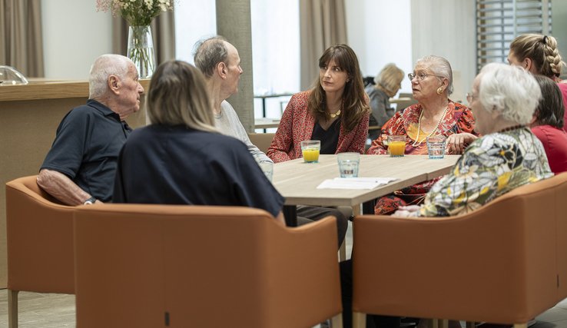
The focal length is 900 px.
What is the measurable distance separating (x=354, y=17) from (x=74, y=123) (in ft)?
31.1

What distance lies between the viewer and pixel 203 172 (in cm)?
260

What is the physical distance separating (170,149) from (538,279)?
1228 mm

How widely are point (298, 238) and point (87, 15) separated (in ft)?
27.5

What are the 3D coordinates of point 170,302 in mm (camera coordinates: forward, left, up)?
(2598, 328, -400)

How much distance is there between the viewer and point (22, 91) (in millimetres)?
4723

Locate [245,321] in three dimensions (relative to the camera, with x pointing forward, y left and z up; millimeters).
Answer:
(2521, 107, -443)

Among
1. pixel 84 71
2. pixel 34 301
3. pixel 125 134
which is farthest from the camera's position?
pixel 84 71

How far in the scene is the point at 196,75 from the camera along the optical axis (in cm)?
268

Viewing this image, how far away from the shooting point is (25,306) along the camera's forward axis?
4.58 meters

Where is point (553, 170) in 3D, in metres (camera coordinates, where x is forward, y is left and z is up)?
(3.65, -1.10, -0.03)

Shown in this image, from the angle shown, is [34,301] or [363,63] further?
[363,63]

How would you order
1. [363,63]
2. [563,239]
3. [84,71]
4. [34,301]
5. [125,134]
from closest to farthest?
1. [563,239]
2. [125,134]
3. [34,301]
4. [84,71]
5. [363,63]

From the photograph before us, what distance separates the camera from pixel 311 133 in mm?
4750

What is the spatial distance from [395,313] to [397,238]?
0.84ft

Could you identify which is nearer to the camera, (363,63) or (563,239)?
(563,239)

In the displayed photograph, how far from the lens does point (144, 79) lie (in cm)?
513

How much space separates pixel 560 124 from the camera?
3643mm

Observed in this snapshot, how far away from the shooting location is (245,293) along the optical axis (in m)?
2.51

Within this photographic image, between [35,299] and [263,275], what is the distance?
2612mm

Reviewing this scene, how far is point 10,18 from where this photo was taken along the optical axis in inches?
382

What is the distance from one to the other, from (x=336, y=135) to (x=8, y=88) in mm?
1739

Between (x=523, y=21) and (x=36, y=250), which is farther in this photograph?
(x=523, y=21)
